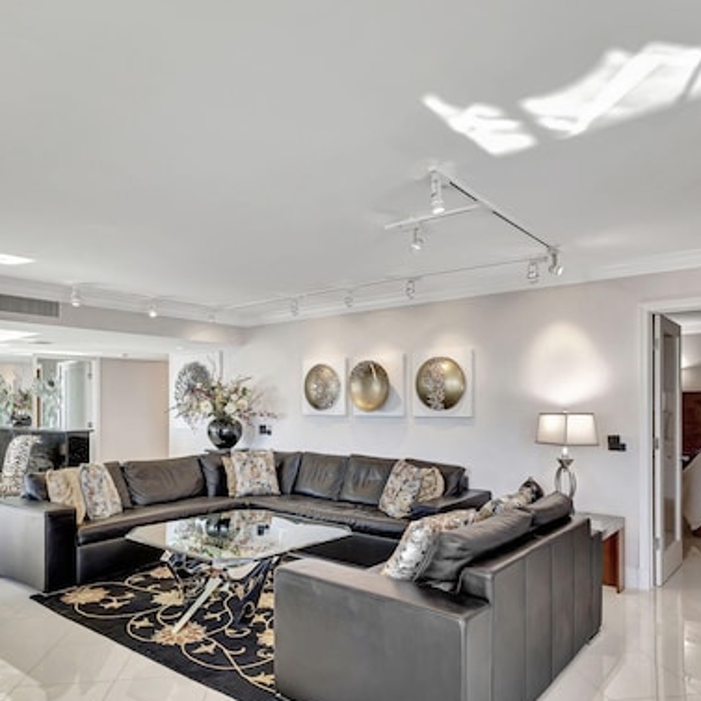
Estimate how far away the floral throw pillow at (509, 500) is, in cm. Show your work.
Endpoints: (481, 518), (539, 483)
Physical size ≈ 36.9 cm
Apparent size = √((539 - 481)² + (518 - 483)²) = 68 px
Focal length ≈ 580 px
Distance = focal length × physical size / apparent size = 580 × 36.9 / 68 = 314.7 cm
